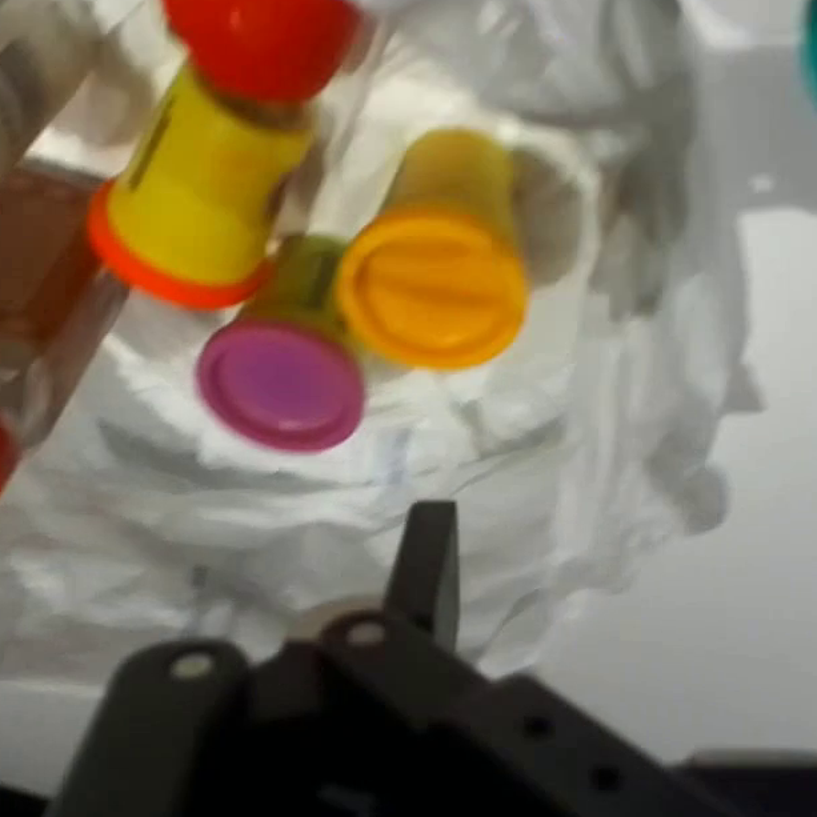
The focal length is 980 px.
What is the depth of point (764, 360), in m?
0.350
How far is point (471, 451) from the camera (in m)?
0.374
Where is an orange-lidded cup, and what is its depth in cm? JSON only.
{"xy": [431, 287], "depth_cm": 26.2}
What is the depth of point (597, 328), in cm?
26.7
